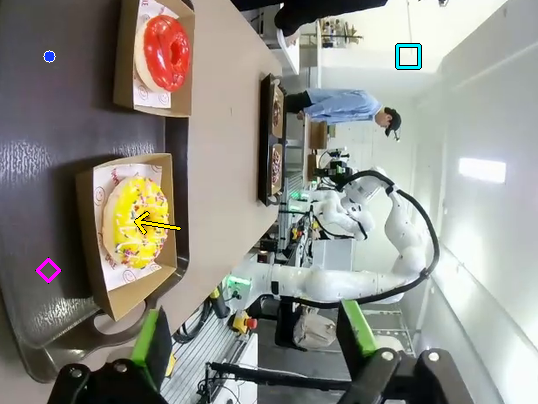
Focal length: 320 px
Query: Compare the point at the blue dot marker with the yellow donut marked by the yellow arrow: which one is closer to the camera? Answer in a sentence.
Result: Of the yellow donut marked by the yellow arrow and the point at the blue dot marker, the one nearer the lens is the point at the blue dot marker.
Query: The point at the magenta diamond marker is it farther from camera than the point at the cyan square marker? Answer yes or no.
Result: No
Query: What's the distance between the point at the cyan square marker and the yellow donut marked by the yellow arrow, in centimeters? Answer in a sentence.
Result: The real-world distance between the point at the cyan square marker and the yellow donut marked by the yellow arrow is approximately 487.7 cm.
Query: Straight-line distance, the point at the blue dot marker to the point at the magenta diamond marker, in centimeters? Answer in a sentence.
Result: The distance separating the point at the blue dot marker and the point at the magenta diamond marker is roughly 18.1 cm.
